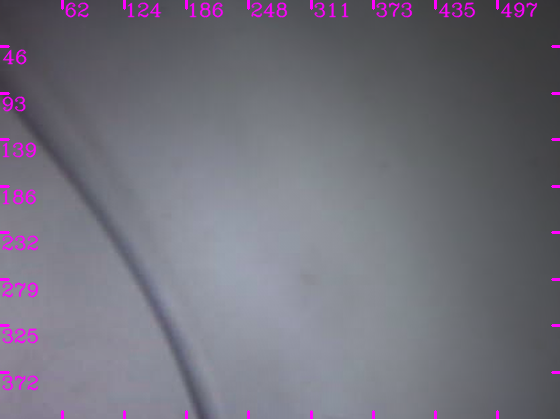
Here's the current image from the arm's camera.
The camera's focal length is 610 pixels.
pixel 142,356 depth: 4.9 inches.
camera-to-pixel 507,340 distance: 5.6 inches.
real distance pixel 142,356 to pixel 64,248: 1.1 inches.
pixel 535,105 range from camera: 6.0 inches.
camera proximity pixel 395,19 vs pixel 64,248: Pixel 64,248.
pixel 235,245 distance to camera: 5.2 inches.
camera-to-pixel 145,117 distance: 5.1 inches.
